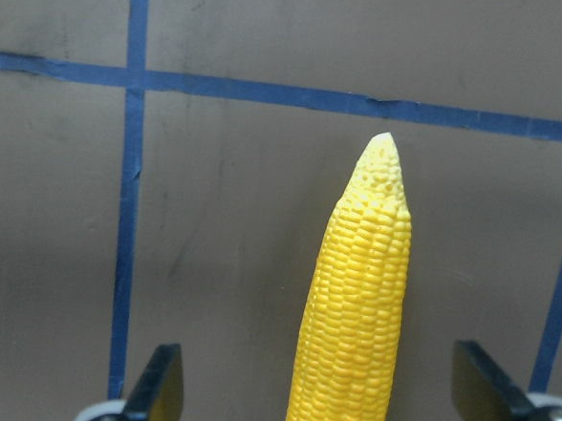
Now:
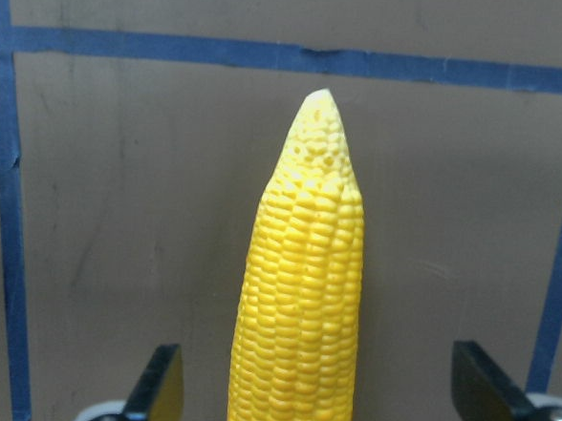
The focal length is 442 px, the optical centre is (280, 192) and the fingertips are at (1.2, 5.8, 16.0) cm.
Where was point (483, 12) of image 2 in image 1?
[510, 77]
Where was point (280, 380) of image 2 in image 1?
[343, 352]
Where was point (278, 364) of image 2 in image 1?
[342, 340]
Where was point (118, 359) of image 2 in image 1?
[201, 337]
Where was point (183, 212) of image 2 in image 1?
[265, 220]
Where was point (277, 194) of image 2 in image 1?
[348, 210]
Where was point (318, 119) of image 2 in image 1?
[382, 156]
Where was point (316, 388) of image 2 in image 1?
[369, 360]
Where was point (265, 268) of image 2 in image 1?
[335, 266]
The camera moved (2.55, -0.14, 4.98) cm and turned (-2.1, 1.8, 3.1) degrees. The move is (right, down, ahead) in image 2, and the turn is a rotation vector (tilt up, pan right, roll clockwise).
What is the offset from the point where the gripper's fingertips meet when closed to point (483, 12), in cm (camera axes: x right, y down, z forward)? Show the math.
Same point in image 1: (510, 77)
Lens distortion: small
Corrected for the turn = (510, 77) rotated by (2.1, -1.8, -3.1) degrees = (488, 50)
Disparity in y = 50 − 12 = 38 px
Pixels from centre = 50 − 192 = -142 px
Depth = (focal length × move down − pixels from centre × move ahead) ÷ disparity = (442 × (-0.14) − (-142) × 4.98) ÷ 38 = (-61.88 − (-707.16)) ÷ 38 = 645.28 ÷ 38 = 17.0 cm
Right of the camera = (x − centre x) × depth ÷ focal length = (483 − 280) × 17.0 ÷ 442 = 7.8 cm
Down from the camera = (y − centre y) × depth ÷ focal length = (12 − 192) × 17.0 ÷ 442 = -6.9 cm
Offset = (right, down, depth) − fingertips = (7.8, -6.9, 17.0) − (1.2, 5.8, 16.0) = (6.6, -12.7, 1.0) cm
Between the fingers? no
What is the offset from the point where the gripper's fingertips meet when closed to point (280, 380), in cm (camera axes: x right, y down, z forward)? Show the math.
Same point in image 1: (343, 352)
Lens distortion: small
Corrected for the turn = (343, 352) rotated by (2.1, -1.8, -3.1) degrees = (336, 330)
Disparity in x = 336 − 280 = 56 px
Pixels from centre = 336 − 280 = 56 px
Depth = (focal length × move right − pixels from centre × move ahead) ÷ disparity = (442 × 2.55 − 56 × 4.98) ÷ 56 = (1127.1 − 278.88) ÷ 56 = 848.22 ÷ 56 = 15.1 cm
Right of the camera = (x − centre x) × depth ÷ focal length = (280 − 280) × 15.1 ÷ 442 = 0.0 cm
Down from the camera = (y − centre y) × depth ÷ focal length = (380 − 192) × 15.1 ÷ 442 = 6.4 cm
Offset = (right, down, depth) − fingertips = (0.0, 6.4, 15.1) − (1.2, 5.8, 16.0) = (-1.2, 0.6, -0.9) cm
Between the fingers? yes
